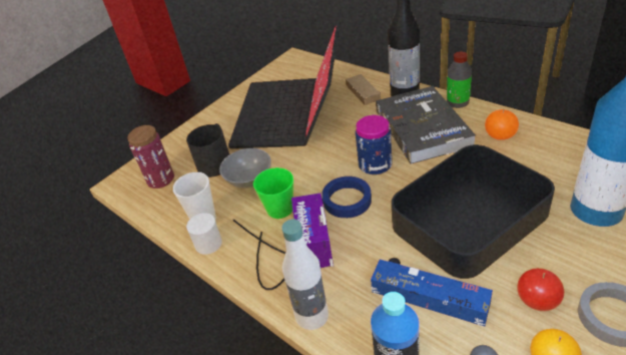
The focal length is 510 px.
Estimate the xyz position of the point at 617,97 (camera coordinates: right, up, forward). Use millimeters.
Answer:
(473, 125, 844)

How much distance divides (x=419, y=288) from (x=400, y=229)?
0.149 meters

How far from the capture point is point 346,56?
2.783 metres

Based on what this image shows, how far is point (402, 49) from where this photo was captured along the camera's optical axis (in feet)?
4.142

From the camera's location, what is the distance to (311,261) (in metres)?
0.810

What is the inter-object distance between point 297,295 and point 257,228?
0.285m

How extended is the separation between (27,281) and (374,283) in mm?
1531

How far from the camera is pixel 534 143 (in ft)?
3.871

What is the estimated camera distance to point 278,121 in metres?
1.349

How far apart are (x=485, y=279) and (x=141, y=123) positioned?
2.059 metres

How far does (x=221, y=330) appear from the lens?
1.625 meters

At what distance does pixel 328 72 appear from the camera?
120.0 cm

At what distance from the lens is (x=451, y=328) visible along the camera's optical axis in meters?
0.876

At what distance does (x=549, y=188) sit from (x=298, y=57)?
87.0 centimetres

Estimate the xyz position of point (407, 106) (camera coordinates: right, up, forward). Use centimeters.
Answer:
(23.0, 17.5, 128.7)

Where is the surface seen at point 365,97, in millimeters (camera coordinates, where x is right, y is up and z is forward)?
(135, 210, 1360)

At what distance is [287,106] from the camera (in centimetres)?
139.3
